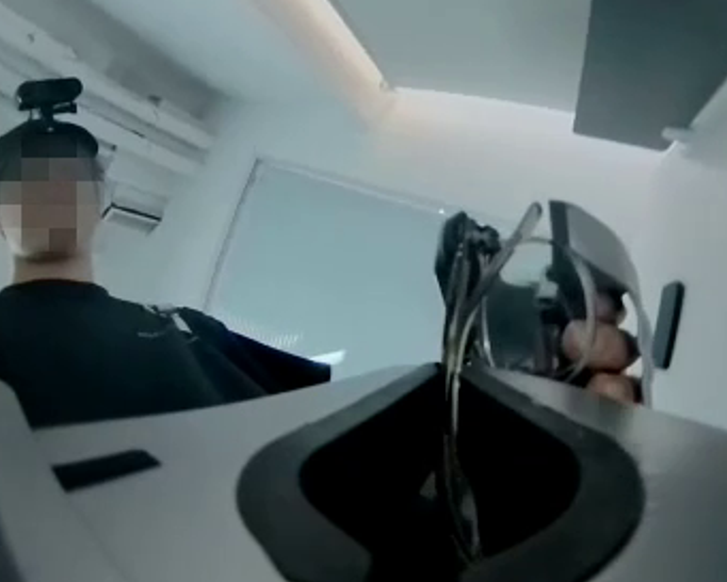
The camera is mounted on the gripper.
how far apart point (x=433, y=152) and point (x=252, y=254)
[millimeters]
~913 mm
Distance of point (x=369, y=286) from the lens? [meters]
~1.150 m
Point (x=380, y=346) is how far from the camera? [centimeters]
~113.7 cm
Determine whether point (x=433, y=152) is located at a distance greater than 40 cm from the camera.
yep
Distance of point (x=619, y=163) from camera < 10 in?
nope
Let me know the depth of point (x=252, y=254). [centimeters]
~145.4 cm
